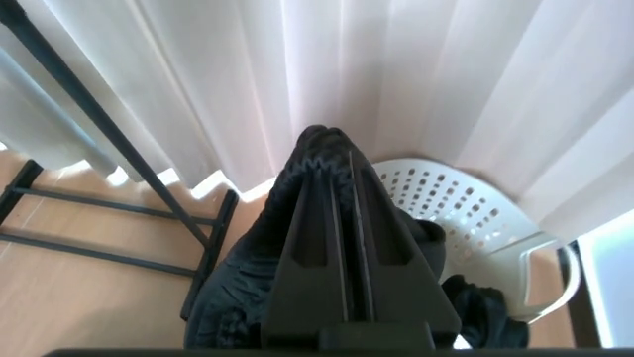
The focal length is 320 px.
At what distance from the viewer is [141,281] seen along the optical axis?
0.93m

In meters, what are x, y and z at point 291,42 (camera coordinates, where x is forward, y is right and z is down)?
(0.530, -0.040, -0.229)

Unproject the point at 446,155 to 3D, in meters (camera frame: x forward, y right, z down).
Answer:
(0.713, 0.290, -0.056)

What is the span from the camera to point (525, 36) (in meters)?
0.45

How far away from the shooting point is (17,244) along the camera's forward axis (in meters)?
1.00

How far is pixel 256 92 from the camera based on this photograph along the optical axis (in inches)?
29.27

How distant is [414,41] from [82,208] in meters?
1.14

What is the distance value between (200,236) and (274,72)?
49.4cm

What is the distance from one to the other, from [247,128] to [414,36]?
0.48 m

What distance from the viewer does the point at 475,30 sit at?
46.2cm

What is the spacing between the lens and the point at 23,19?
35.0cm

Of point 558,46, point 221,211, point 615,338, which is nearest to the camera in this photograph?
point 558,46

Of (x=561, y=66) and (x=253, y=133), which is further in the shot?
(x=253, y=133)

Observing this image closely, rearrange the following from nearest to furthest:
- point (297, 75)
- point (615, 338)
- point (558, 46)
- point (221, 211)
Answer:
point (558, 46) → point (297, 75) → point (615, 338) → point (221, 211)

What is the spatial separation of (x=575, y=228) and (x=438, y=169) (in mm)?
414

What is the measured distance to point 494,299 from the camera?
54.9 cm

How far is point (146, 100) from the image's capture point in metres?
0.75

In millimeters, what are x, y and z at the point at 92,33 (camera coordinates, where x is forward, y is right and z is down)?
(597, -423, -278)

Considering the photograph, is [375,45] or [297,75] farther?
[297,75]

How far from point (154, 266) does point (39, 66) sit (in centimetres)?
57.8

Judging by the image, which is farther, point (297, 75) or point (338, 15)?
point (297, 75)

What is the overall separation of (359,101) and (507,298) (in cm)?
48.2

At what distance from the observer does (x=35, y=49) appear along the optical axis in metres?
0.37
